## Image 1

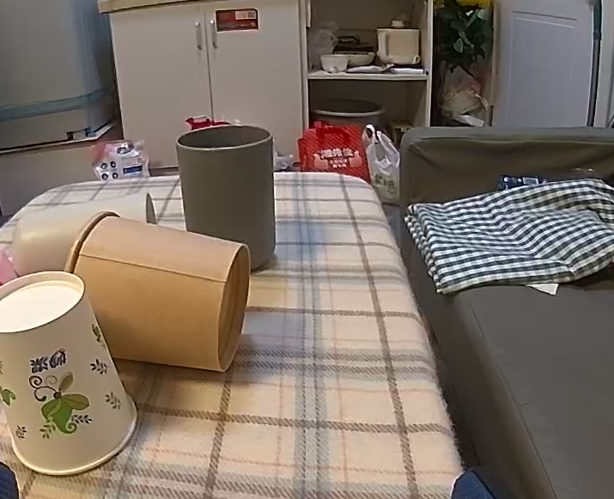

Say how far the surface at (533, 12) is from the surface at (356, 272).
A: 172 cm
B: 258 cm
A
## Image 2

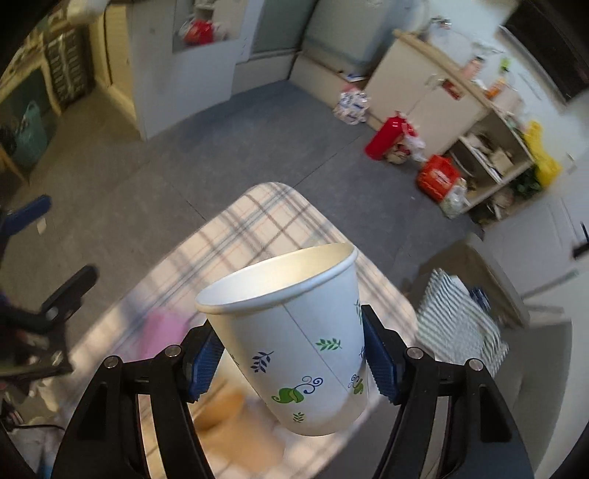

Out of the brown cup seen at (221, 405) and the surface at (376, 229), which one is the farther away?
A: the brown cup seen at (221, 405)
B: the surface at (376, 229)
B
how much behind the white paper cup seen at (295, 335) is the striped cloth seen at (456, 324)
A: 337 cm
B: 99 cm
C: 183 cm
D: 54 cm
D
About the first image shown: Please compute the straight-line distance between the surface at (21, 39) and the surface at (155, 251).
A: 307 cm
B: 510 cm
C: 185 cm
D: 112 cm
C
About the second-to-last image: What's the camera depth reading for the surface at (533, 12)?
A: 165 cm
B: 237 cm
A
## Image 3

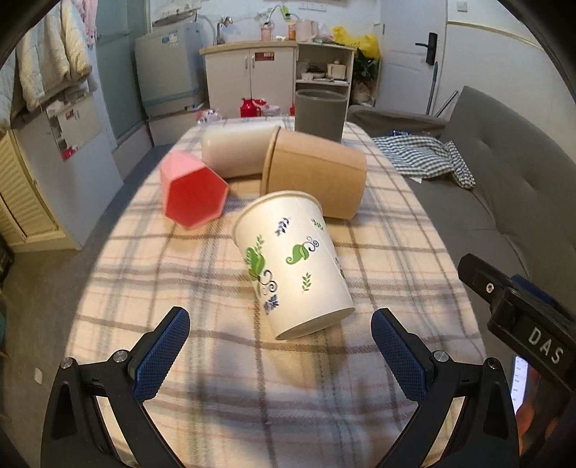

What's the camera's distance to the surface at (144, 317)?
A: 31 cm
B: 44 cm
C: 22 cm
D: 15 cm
D
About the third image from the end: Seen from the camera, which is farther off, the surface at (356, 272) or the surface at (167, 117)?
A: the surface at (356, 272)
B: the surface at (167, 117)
B
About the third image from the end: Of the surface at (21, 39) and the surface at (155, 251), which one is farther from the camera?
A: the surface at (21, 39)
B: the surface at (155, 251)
A
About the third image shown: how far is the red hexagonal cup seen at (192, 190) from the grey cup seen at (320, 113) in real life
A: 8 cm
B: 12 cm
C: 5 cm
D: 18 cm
D
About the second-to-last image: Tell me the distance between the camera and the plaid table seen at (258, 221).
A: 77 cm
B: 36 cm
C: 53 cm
B
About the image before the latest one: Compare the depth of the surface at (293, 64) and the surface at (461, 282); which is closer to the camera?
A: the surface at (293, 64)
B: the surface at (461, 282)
B
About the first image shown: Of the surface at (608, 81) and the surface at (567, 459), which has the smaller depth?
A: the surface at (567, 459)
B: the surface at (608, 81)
A
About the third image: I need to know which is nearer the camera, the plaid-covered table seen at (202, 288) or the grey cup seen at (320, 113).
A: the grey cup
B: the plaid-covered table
B
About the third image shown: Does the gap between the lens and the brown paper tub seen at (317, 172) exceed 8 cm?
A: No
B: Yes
B
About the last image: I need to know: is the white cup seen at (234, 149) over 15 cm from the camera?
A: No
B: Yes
B
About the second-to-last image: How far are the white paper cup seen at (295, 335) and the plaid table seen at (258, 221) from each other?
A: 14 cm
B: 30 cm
B
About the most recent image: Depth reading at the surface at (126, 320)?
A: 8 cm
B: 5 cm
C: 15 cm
C
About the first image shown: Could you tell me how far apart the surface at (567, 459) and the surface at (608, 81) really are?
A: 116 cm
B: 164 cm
A
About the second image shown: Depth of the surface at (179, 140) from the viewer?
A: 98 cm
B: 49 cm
A
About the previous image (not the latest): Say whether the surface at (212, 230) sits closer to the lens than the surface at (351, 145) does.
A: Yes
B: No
A
